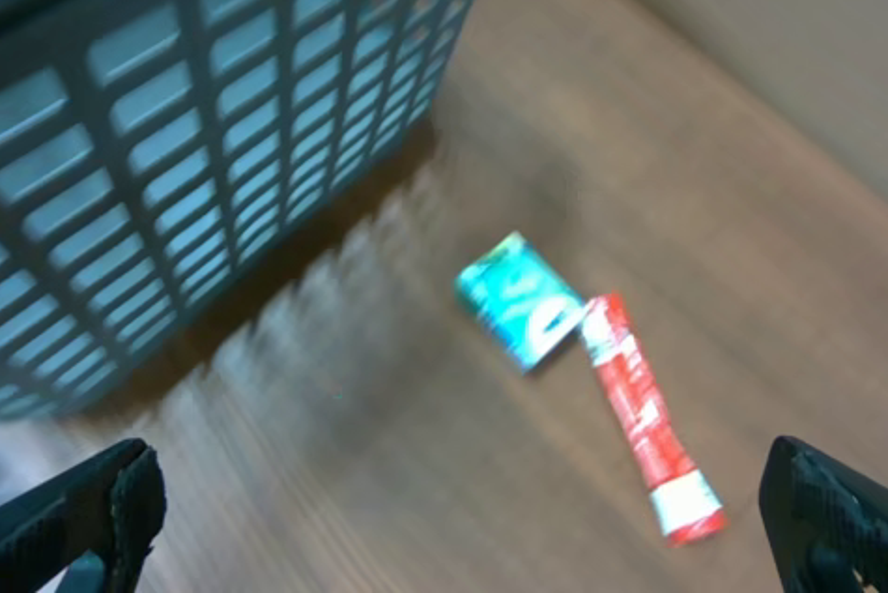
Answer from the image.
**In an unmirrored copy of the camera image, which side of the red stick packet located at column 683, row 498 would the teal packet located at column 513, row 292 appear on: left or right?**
Left.

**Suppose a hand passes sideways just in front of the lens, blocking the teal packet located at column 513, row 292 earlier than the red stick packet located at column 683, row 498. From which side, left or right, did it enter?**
Left.

